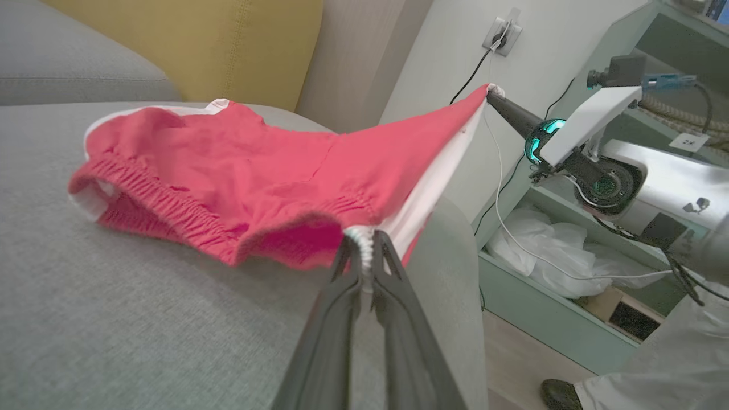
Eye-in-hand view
Is pixel (584, 54) nearer the camera than pixel (241, 289) is? -> no
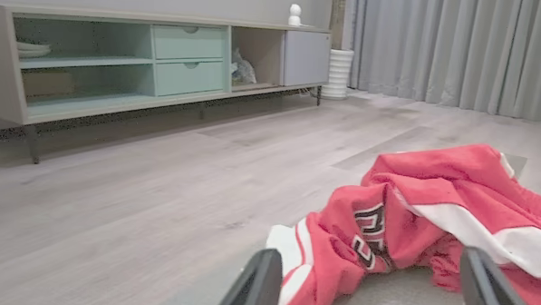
Is pixel (221, 197) nearer the camera than pixel (459, 36) is? -> yes
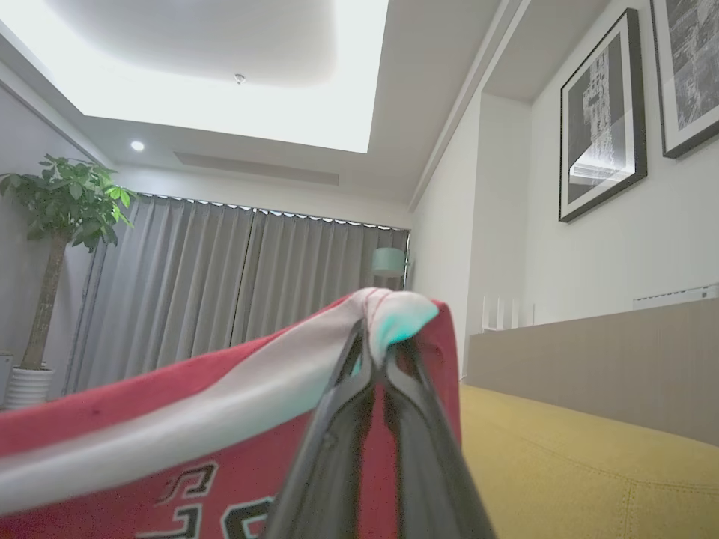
Is pixel (432, 241) nearer the camera than pixel (365, 260) is? -> yes
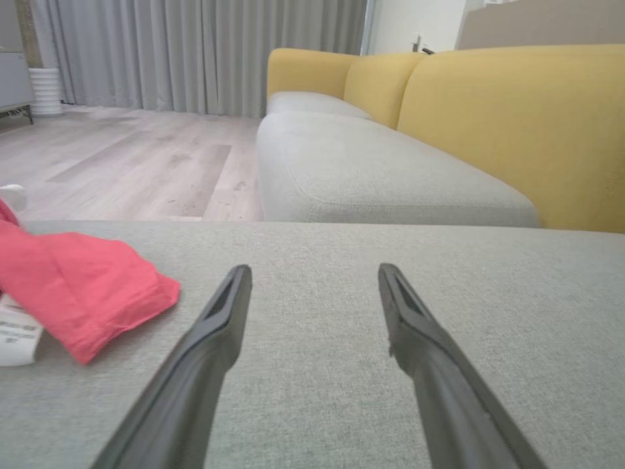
Is pixel (287, 21) nearer the camera than pixel (429, 350) is? -> no
